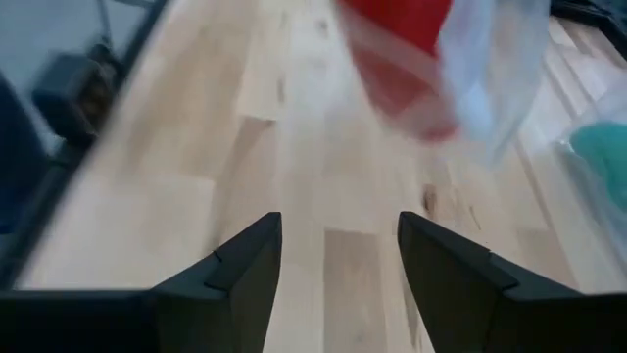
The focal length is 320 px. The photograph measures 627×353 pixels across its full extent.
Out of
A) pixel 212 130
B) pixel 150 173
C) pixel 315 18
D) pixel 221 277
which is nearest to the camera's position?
pixel 221 277

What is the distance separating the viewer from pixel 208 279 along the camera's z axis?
0.06m

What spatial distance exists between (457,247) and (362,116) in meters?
0.27

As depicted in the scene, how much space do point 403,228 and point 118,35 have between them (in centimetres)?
35.3

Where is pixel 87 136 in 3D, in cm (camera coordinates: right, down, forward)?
(-16.3, -2.9, 22.7)

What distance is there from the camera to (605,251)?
29.7 centimetres

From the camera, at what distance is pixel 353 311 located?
219mm

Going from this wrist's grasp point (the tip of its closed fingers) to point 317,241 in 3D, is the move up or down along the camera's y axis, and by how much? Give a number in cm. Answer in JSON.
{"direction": "down", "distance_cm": 3.0}

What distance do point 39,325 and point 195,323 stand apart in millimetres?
17

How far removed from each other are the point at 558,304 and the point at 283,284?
190 mm

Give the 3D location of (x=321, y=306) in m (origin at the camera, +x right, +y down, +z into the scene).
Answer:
(0.005, 0.088, 0.216)

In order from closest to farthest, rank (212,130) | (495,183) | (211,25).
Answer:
(212,130) → (495,183) → (211,25)

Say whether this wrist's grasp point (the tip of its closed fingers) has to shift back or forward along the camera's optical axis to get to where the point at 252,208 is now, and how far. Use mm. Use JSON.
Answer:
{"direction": "forward", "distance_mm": 136}

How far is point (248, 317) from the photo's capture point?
0.224 ft

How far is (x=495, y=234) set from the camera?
280 millimetres

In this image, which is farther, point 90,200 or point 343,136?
point 343,136

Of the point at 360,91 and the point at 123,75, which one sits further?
the point at 360,91

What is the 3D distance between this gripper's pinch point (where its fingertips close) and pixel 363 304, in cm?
13.6

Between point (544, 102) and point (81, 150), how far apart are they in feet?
1.70

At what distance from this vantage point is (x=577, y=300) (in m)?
0.04

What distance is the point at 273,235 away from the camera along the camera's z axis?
0.284ft

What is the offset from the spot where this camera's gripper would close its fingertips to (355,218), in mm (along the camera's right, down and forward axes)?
(23, 15, 151)

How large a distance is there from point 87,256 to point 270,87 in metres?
0.21

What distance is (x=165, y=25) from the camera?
34.3 centimetres

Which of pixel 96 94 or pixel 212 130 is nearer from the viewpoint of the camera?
pixel 96 94

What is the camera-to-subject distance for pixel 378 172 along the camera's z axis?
0.29 m

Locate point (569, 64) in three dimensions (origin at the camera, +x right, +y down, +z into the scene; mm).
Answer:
(399, -176, 491)
